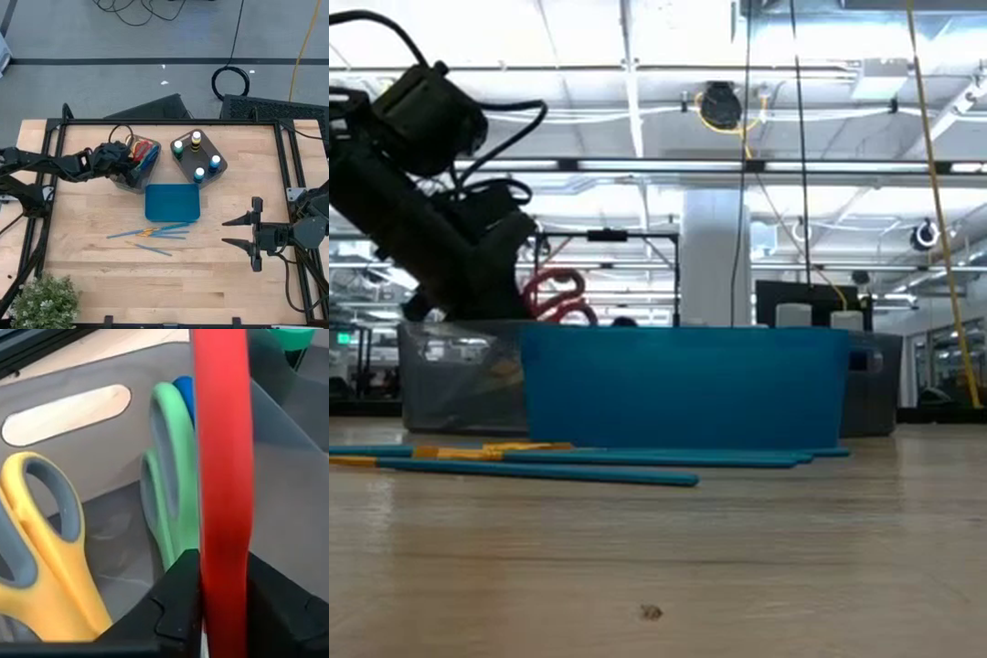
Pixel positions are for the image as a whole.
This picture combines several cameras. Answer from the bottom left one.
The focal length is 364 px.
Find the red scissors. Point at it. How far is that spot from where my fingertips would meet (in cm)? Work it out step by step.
Where the fingertips would meet: pixel (214, 561), depth ≈ 11.0 cm
Red scissors: pixel (219, 471), depth ≈ 6.7 cm
Forward = object depth - fingertip depth = 6.7 - 11.0 = -4.3 cm
Right of the fingertips ≈ -0.3 cm
Down from the fingertips ≈ -2.4 cm
Straight-line distance = √(forward² + right² + down²) = √((-4.3)² + (-0.3)² + (-2.4)²) = 4.9 cm
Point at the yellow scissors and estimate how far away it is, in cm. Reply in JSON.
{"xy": [4, 545], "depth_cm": 11.8}
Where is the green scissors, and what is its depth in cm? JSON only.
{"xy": [172, 489], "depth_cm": 14.1}
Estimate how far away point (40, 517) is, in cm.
13.4
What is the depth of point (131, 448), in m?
0.194
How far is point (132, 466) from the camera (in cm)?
20.7
